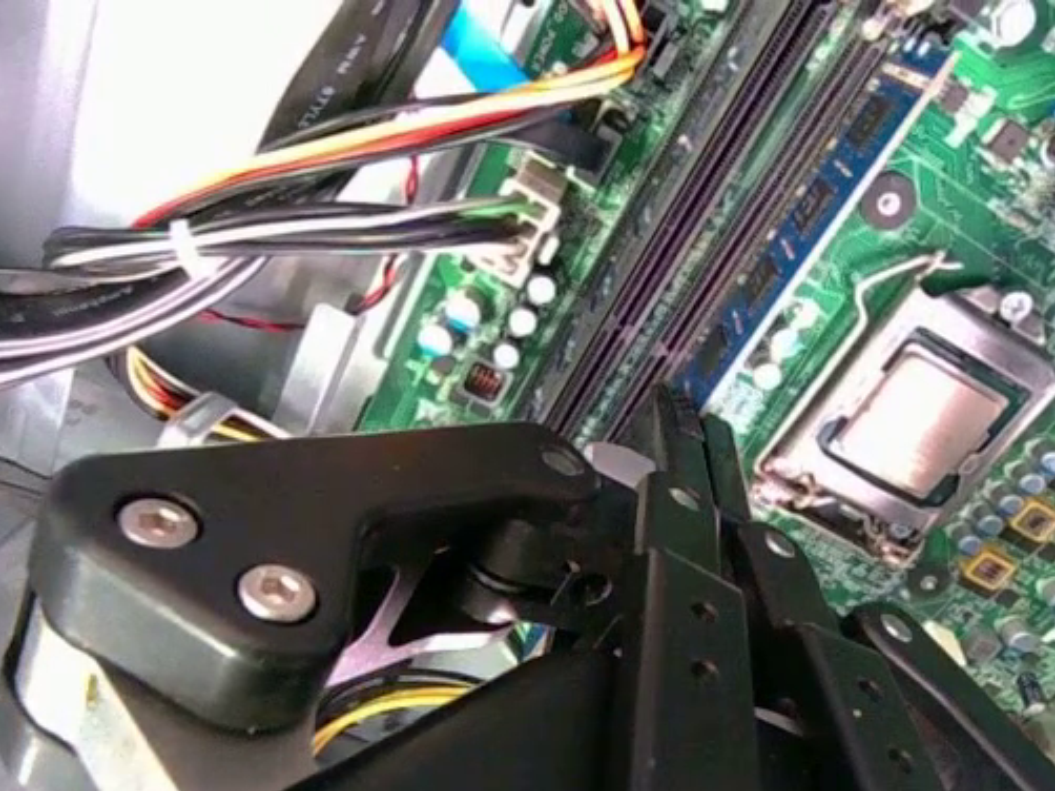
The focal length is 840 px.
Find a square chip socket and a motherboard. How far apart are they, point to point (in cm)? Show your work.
Square chip socket: pixel (915, 411), depth ≈ 19.8 cm
Motherboard: pixel (965, 272), depth ≈ 18.5 cm
Difference in the image plane ≈ 3.0 cm
Depth difference = 19.8 - 18.5 = 1.3 cm
Straight-line distance = sqrt(difference in the image plane^2 + depth difference^2) = sqrt(3.0^2 + 1.3^2) = 3.3 cm
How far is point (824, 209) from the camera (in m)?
0.174
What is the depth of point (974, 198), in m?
0.177
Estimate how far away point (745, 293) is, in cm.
18.8
